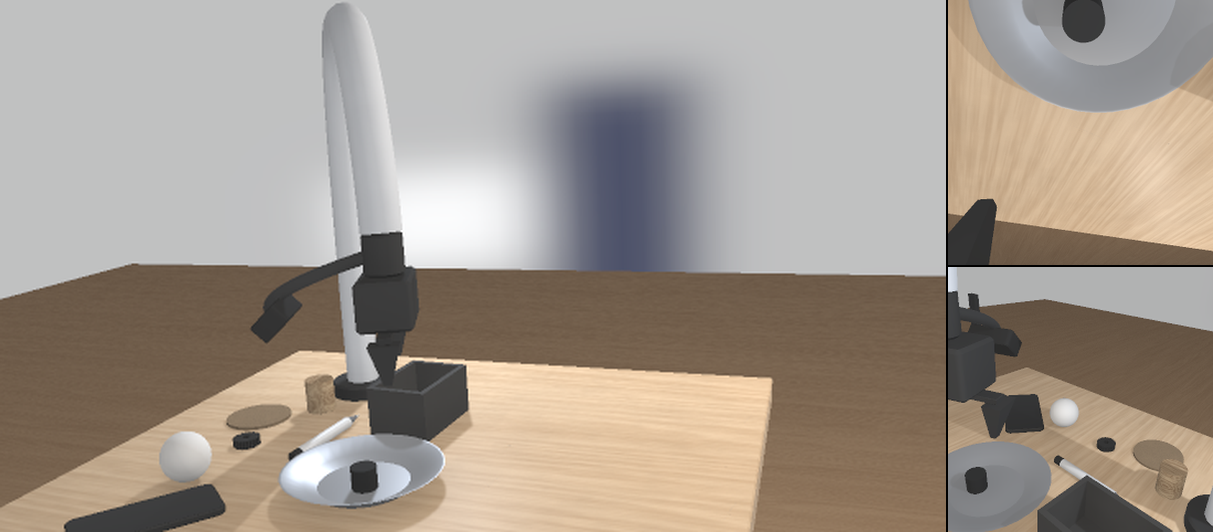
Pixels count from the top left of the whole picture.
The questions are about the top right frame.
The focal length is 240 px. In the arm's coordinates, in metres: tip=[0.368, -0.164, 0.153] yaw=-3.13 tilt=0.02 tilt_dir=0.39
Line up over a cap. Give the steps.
Cap: at (1083, 15)
Where the gripper would land: (1093, 58)
Error right in the image ≈ -0.008 m
Error up in the image ≈ 0.044 m
Image right, in the arm's axes = (cos(yaw), sin(yaw)) = (cos(-3.13), sin(-3.13)) = (-1.000, -0.012)
Image up, in the arm's axes = (-sin(yaw), cos(yaw)) = (0.012, -1.000)
Move = error right · image right + error up · image up = -0.008 · (-1.000, -0.012) + 0.044 · (0.012, -1.000) = (0.009, -0.044) m
Goal = tip + move = (0.368, -0.164) + (0.009, -0.044) = (0.377, -0.208) m
Length of the move = √(0.009² + (-0.044)²) = 0.045 m
Lined up before moving (within 0.02 m)? 0.045 ≥ 0.02, so no
